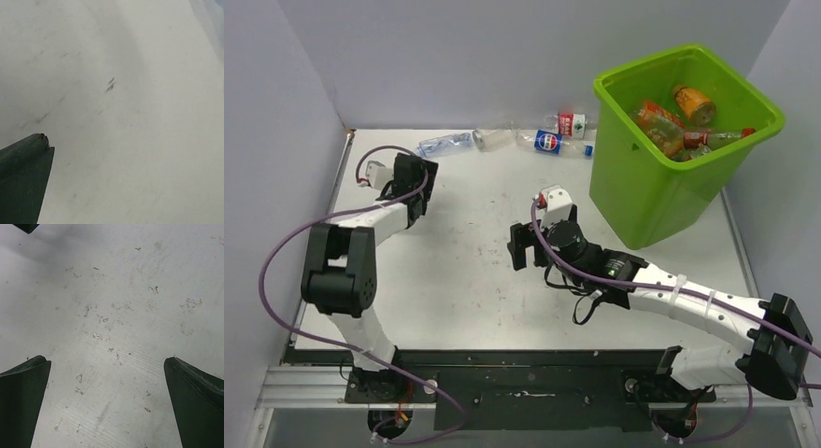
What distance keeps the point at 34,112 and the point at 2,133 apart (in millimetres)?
23

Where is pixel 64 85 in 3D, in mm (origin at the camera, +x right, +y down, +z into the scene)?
(-31, -18, 219)

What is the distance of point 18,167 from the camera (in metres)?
0.120

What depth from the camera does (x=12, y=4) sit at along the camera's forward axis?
0.612 feet

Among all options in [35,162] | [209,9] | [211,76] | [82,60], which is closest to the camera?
[35,162]

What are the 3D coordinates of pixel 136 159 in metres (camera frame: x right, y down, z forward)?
(0.022, 0.041, 0.278)

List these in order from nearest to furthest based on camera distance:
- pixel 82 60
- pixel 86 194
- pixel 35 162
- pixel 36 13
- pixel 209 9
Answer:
pixel 35 162 → pixel 36 13 → pixel 82 60 → pixel 86 194 → pixel 209 9

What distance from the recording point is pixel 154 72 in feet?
0.888

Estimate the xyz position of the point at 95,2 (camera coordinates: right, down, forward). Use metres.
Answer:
(-0.011, -0.074, 0.219)

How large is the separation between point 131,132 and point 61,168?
0.066 m

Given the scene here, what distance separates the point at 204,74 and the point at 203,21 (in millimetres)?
53

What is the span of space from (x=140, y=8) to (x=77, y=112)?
0.094 m

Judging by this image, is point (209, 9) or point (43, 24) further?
point (209, 9)

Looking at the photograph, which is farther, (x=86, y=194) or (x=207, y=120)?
(x=207, y=120)

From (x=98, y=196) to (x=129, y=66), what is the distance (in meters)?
0.105

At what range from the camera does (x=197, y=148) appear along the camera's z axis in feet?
1.105

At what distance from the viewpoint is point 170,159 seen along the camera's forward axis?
31.0cm

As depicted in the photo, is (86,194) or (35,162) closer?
(35,162)

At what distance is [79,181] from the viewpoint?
24.4 cm

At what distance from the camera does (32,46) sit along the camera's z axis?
19.9 cm

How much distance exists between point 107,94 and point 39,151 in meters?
0.112

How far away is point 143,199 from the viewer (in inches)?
11.64

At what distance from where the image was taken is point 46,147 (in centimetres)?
14.7
